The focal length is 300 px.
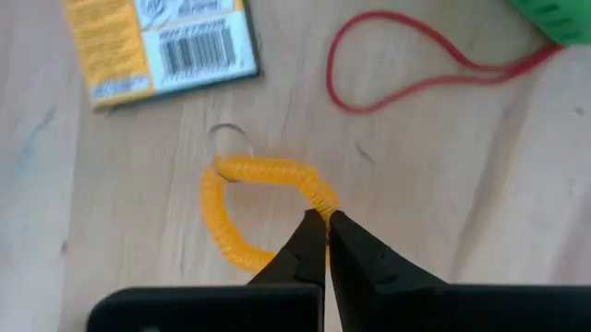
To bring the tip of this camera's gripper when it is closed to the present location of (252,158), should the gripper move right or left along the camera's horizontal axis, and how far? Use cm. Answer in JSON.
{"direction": "left", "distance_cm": 3.1}

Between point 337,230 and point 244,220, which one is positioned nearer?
point 337,230

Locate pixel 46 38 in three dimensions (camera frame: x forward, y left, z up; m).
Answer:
(0.131, 0.111, 0.058)

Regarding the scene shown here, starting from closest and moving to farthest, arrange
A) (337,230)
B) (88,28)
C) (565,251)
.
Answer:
1. (337,230)
2. (88,28)
3. (565,251)

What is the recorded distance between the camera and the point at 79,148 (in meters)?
0.139

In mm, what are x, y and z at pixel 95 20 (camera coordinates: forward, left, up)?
(117, 80, 59)

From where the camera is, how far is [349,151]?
0.443 feet

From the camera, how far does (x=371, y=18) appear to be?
12.5 cm

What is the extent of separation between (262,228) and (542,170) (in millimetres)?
130

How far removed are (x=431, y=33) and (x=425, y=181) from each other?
0.064m

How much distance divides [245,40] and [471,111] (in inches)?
3.96

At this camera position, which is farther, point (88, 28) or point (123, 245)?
point (123, 245)

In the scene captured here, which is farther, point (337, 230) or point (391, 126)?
point (391, 126)

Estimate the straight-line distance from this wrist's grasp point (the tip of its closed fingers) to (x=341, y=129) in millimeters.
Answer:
45

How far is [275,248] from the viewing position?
0.144 m

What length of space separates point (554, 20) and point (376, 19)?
0.065 metres

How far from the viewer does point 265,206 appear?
14.1cm

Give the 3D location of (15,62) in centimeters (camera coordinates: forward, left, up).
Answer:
(13.3, 12.7, 4.8)

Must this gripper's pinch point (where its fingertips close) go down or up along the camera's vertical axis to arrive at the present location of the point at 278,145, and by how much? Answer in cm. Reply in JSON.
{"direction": "up", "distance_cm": 3.0}

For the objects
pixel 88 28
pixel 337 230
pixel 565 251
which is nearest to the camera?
pixel 337 230

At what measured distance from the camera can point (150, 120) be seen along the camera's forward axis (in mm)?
135

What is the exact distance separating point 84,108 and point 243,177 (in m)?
0.080

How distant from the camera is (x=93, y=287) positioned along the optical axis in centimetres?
15.1

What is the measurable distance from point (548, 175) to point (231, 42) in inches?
5.88

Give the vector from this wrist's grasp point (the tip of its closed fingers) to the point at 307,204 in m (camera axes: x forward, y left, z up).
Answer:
(0.031, 0.006, 0.003)

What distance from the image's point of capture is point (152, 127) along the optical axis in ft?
0.444

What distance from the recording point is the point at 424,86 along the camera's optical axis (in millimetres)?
129
